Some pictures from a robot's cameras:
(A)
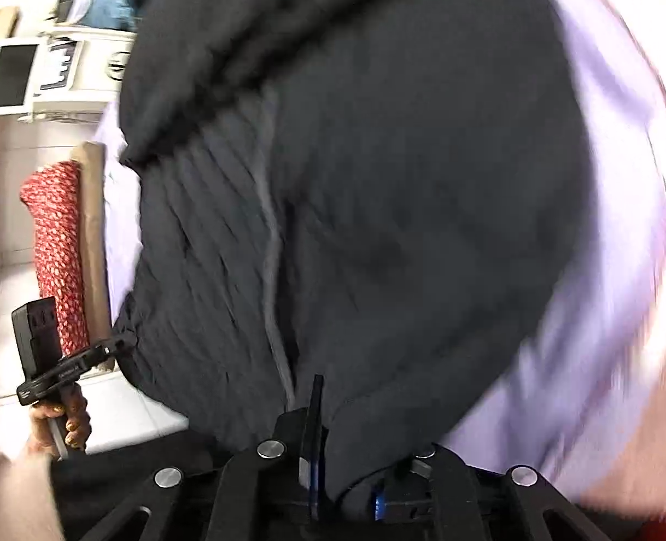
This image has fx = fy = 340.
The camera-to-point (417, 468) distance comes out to 7.2 cm.
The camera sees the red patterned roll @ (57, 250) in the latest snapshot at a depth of 61.7 cm.
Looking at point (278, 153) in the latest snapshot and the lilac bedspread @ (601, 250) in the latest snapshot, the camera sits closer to the lilac bedspread @ (601, 250) in the latest snapshot.
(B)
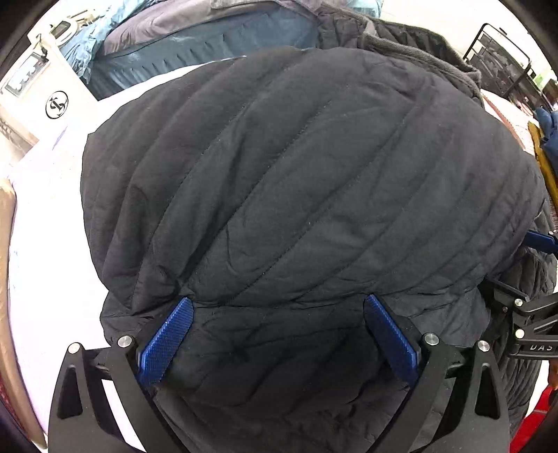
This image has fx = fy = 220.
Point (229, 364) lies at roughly 9.7 cm from the camera.
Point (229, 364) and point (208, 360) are 1.2 cm apart.
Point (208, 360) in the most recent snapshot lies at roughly 9.6 cm from the camera.
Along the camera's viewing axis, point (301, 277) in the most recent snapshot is 9.2 cm out.
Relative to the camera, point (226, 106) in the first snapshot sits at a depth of 25.9 cm.
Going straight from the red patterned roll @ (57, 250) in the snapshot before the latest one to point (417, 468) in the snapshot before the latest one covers 88.5 cm.
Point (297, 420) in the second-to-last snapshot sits 9.2 cm from the camera.
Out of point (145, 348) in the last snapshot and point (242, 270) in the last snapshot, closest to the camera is point (145, 348) in the last snapshot.
